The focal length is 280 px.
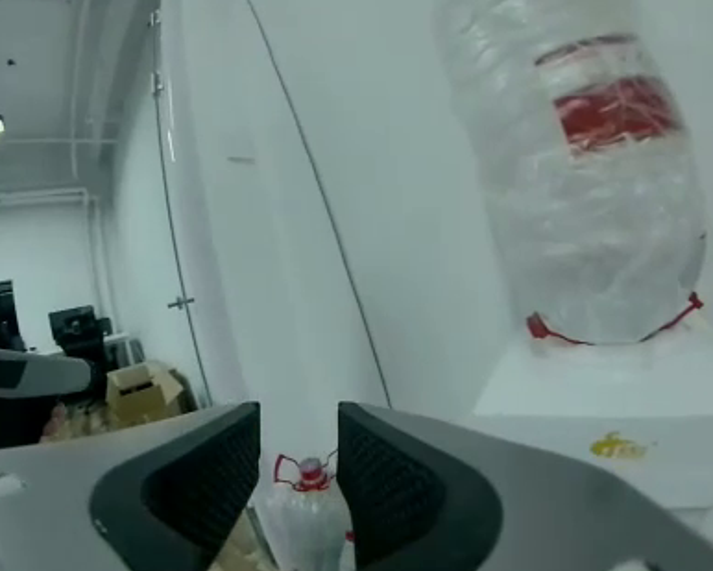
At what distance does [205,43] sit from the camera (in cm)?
70.1

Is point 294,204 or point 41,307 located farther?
point 41,307

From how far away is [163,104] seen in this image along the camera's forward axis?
2.069ft

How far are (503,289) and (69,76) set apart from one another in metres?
3.74

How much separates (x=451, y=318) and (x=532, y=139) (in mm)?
392

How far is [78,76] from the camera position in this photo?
146.3cm

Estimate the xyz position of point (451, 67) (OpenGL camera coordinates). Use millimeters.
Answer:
(132, 269, -297)

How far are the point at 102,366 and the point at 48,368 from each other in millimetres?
3544

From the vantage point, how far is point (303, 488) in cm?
64.8

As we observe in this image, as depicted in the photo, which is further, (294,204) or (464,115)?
(294,204)

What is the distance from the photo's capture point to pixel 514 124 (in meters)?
0.25

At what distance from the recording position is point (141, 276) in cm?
206.5

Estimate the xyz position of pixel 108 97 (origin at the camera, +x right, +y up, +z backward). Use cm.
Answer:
(-260.7, 207.6, -189.0)

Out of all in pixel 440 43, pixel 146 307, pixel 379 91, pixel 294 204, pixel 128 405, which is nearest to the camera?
pixel 440 43

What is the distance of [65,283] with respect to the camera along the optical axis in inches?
98.49

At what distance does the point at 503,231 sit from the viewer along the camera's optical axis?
331 mm

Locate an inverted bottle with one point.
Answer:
(580, 170)

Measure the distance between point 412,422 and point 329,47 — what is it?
833 mm
